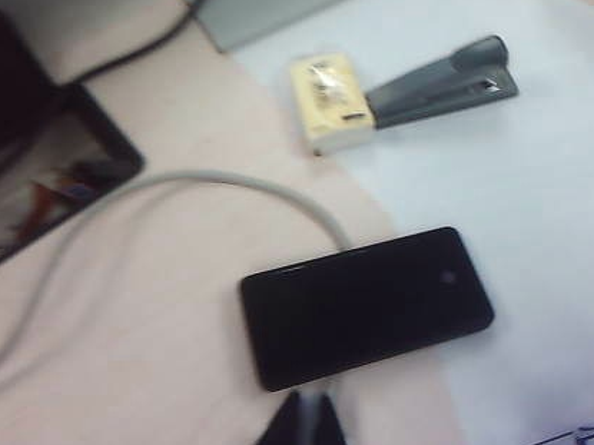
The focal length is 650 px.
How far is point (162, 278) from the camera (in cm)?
47.7
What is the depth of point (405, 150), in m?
0.539
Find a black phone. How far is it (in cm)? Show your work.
Location: (351, 308)
Edge pixels: (250, 336), (476, 272)
Size in pixels = sqrt((476 - 250)**2 + (336 - 272)**2) = 235 px
True size ~ 16.6 cm
Depth = focal length * true size / size in pixels = 650 * 16.6 / 235 = 45.9 cm
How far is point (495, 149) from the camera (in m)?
0.542
